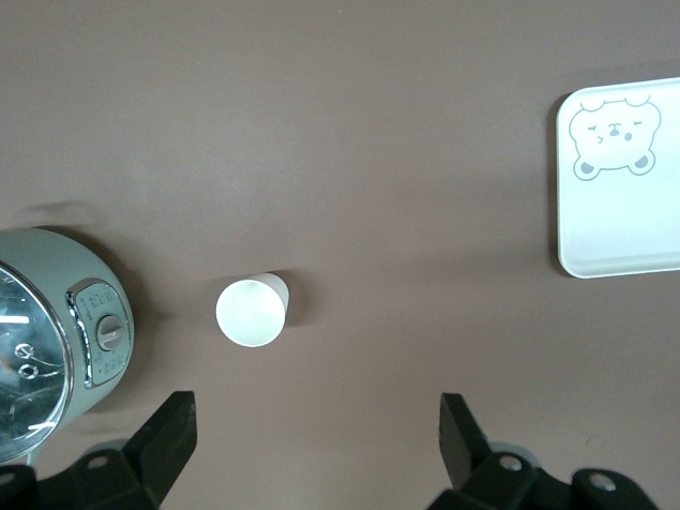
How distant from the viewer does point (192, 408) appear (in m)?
0.151

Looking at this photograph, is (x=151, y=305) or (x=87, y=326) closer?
(x=87, y=326)

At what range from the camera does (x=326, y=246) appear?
20.61 inches

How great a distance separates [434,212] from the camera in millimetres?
510

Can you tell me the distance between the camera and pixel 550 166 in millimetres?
494

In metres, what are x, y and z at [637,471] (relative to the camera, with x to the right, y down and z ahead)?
(0.410, 0.298, 0.561)

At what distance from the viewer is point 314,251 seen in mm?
525

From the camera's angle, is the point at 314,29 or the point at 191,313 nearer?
the point at 314,29

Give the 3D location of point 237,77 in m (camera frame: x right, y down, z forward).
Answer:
(-0.121, -0.209, 0.491)

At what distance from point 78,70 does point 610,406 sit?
2.619 ft

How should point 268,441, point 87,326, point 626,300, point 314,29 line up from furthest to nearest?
point 268,441 → point 626,300 → point 314,29 → point 87,326

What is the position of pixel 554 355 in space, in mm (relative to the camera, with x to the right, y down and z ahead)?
(280, 131, 536)

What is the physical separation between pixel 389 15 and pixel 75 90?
0.384 m

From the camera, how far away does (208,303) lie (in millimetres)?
544

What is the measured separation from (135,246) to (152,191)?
77 millimetres

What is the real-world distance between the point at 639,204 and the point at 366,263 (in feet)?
1.109

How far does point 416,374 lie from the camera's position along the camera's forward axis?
0.549 m

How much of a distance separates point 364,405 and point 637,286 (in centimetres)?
38.2

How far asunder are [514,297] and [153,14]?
0.552 meters

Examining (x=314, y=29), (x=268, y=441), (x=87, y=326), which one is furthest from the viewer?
(x=268, y=441)

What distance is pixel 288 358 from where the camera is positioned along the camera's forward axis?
553 mm

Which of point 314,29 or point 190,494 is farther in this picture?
point 190,494

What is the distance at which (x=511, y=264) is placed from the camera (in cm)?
51.7
